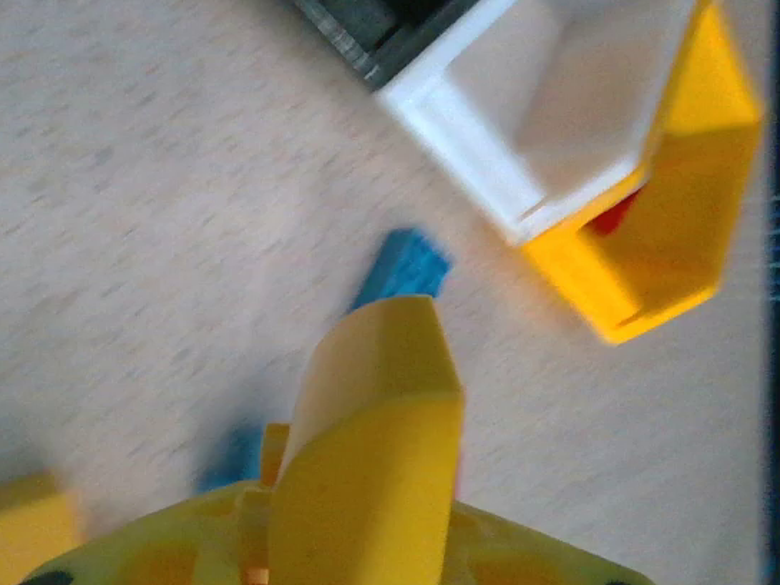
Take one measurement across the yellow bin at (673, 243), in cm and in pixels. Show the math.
True span ≈ 18.7 cm
Edge pixels: (583, 319), (751, 82)
Span in pixels = √((751 − 583)² + (319 − 82)²) = 291 px
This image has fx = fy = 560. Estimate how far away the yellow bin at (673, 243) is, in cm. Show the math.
Depth = focal length × true span ÷ span in pixels = 560 × 18.7 ÷ 291 = 36.0 cm
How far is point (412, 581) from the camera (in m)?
0.064
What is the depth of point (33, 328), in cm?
20.0
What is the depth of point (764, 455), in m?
0.608
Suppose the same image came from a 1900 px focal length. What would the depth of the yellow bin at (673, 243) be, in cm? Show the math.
Depth = focal length × true span ÷ span in pixels = 1900 × 18.7 ÷ 291 = 122.1 cm
